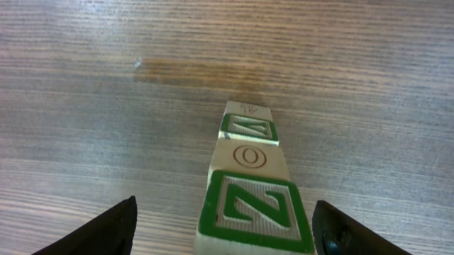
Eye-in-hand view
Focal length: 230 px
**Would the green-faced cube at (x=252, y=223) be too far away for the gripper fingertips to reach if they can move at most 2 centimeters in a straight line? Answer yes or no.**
yes

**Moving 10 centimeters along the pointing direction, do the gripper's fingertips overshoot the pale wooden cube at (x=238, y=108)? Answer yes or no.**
yes

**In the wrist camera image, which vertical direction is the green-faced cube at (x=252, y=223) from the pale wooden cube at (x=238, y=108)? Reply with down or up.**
down

